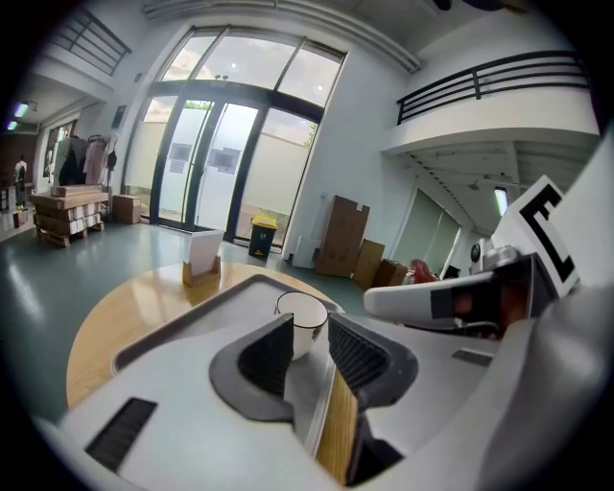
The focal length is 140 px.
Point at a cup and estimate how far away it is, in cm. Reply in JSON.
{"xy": [310, 313], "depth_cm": 20.6}
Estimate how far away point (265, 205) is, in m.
2.36
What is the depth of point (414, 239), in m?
3.15
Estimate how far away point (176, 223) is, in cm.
200.6
